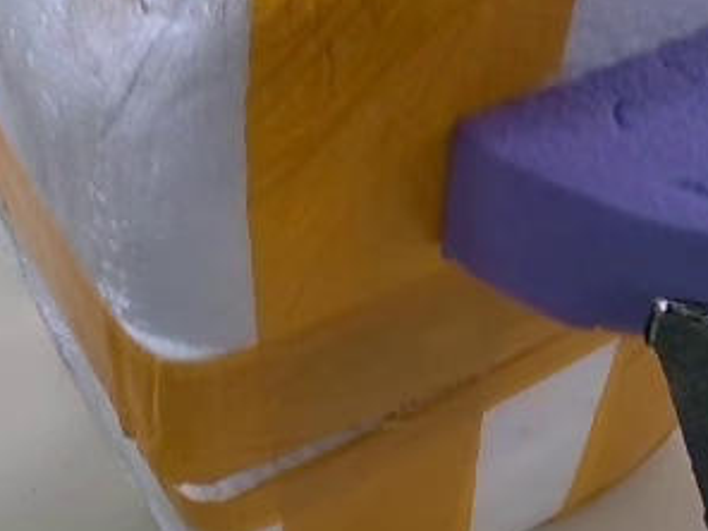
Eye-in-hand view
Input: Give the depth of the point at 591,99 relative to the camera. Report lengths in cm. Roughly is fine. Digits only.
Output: 12
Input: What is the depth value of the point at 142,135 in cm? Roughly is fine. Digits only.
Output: 9
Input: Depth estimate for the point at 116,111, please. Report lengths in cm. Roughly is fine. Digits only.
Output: 9
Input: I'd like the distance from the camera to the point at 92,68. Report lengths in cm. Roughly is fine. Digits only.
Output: 10
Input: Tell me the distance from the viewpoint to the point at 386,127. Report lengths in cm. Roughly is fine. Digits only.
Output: 11
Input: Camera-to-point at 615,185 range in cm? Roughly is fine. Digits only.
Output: 11
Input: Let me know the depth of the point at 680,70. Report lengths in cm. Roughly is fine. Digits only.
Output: 12
